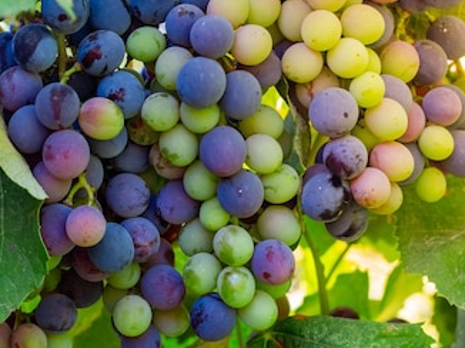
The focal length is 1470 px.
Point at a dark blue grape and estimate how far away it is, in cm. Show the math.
Location: (201, 82)
Opposite edges: (186, 103), (216, 62)
Size in pixels = √((216 - 186)² + (103 - 62)²) = 51 px
Real size ≈ 1.6 cm
Depth = focal length · real size / size in pixels = 1470 · 1.6 / 51 = 46.1 cm
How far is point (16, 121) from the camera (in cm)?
45.6
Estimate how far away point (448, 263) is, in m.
0.515
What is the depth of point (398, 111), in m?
0.472
